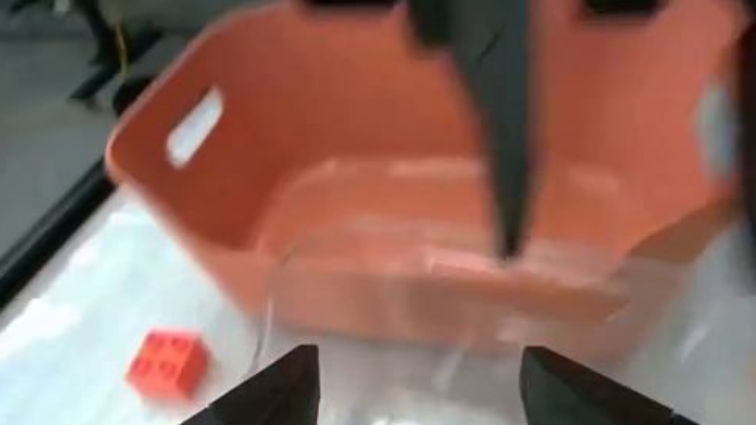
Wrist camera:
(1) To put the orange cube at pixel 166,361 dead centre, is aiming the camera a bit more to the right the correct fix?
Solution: no
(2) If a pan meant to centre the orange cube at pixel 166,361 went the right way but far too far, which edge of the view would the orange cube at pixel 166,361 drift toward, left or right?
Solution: right
